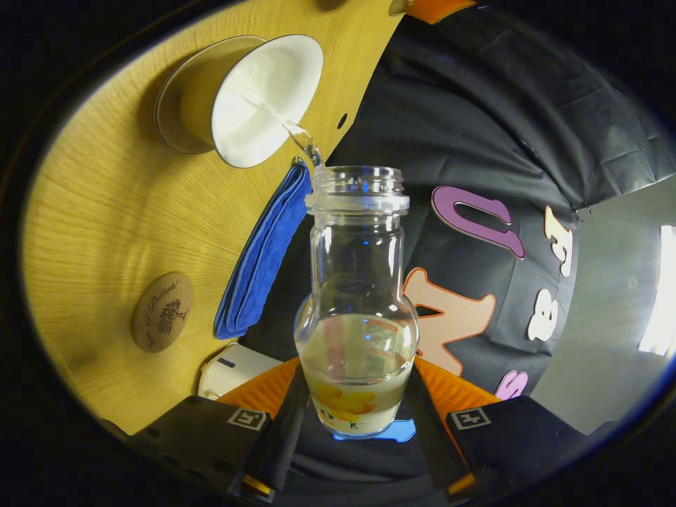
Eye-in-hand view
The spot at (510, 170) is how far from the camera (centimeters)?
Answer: 64.9 centimeters
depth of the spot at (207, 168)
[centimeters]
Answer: 17.5 centimeters
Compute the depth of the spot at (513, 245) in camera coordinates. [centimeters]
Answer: 56.7 centimeters
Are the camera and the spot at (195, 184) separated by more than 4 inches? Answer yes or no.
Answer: yes
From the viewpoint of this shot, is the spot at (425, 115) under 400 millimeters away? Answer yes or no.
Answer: no
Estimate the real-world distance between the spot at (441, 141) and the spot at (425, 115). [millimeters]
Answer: 133 millimeters
